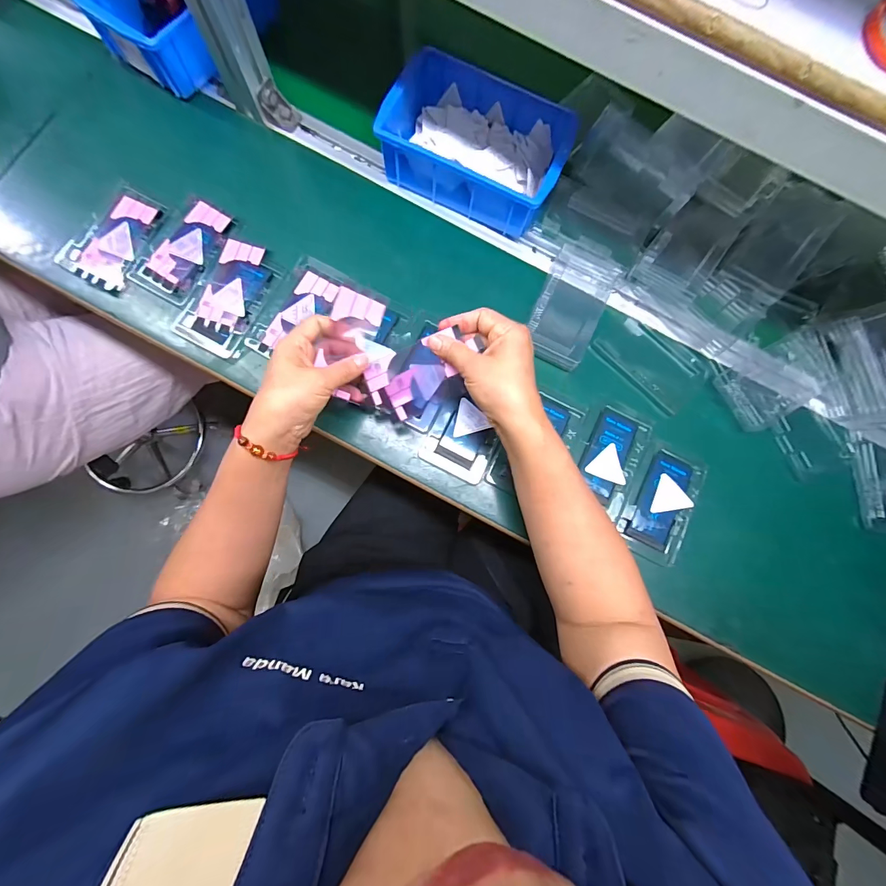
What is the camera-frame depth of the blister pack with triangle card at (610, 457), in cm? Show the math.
Opposite edges: (644, 423), (610, 517)
Real size parallel to the image plane ~ 11.1 cm
Apparent size = sqrt((644 - 610)**2 + (517 - 423)**2) = 100 px
Focal length ~ 370 px
Depth = focal length * real size / apparent size = 370 * 11.1 / 100 = 41.1 cm
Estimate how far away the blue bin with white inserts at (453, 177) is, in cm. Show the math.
Opposite edges: (382, 101), (557, 182)
Real size parallel to the image plane ~ 22.8 cm
Apparent size = sqrt((557 - 382)**2 + (182 - 101)**2) = 193 px
Depth = focal length * real size / apparent size = 370 * 22.8 / 193 = 43.7 cm
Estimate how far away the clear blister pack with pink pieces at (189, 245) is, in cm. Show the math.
Opposite edges: (214, 206), (155, 292)
Real size parallel to the image plane ~ 11.9 cm
Apparent size = sqrt((214 - 155)**2 + (292 - 206)**2) = 104 px
Depth = focal length * real size / apparent size = 370 * 11.9 / 104 = 42.3 cm
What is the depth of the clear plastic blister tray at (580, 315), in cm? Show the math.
Opposite edges: (597, 249), (544, 360)
Real size parallel to the image plane ~ 14.3 cm
Apparent size = sqrt((597 - 544)**2 + (360 - 249)**2) = 123 px
Depth = focal length * real size / apparent size = 370 * 14.3 / 123 = 43.0 cm
